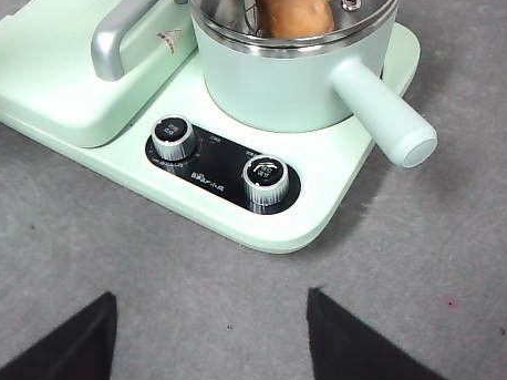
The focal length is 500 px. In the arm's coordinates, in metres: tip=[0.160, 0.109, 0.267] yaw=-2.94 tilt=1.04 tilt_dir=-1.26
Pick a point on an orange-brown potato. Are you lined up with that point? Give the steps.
Orange-brown potato: at (291, 1)
Going straight down, the gripper lands: below the image
Offset right in the image: about 0.042 m
Offset up in the image: about 0.278 m
Image right, in the arm's axes = (cos(yaw), sin(yaw)) = (cos(-2.94), sin(-2.94)) = (-0.980, -0.200)
Image up, in the arm's axes = (-sin(yaw), cos(yaw)) = (0.200, -0.980)
Move = offset right * image right + offset up * image up = 0.042 * (-0.980, -0.200) + 0.278 * (0.200, -0.980) = (0.014, -0.281) m
New position = tip + move = (0.160, 0.109) + (0.014, -0.281) = (0.174, -0.172) m
Distance to move = sqrt(0.014^2 + (-0.281)^2) = 0.281 m
Lined up (within 0.02 m)? 0.281 >= 0.02, so no
